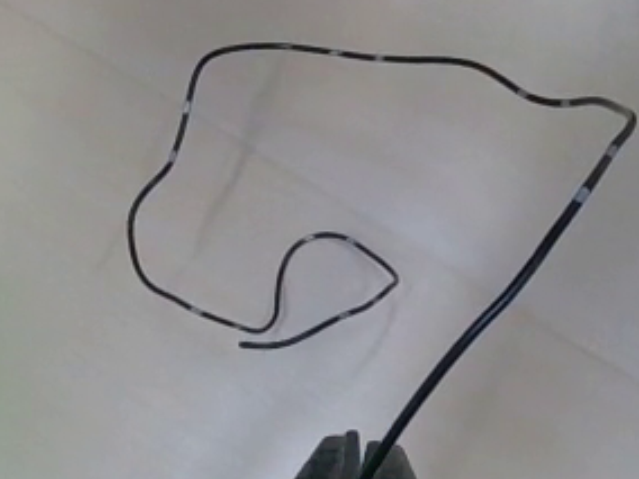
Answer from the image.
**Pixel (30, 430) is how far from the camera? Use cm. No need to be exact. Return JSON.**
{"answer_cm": 26}

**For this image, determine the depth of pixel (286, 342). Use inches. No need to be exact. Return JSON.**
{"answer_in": 10}

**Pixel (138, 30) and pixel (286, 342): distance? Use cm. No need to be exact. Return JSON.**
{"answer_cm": 10}

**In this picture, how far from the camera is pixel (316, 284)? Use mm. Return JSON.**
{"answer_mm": 251}

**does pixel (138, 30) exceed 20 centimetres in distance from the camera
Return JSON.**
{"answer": true}

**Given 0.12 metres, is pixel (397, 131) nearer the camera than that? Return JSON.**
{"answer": false}

